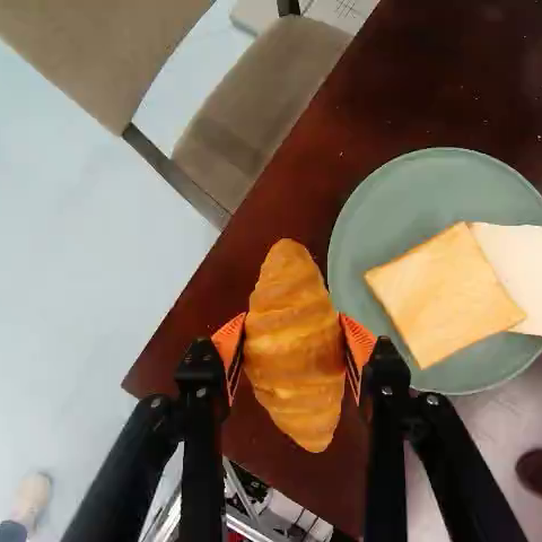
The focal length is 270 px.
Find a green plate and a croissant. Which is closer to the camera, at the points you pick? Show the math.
Green plate: at (429, 189), depth ≈ 29.4 cm
Croissant: at (294, 343), depth ≈ 15.2 cm
Compare the depths: 15.2 < 29.4
Closer: croissant
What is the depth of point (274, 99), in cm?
58.6
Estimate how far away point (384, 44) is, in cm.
30.9
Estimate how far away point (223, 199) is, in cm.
58.8
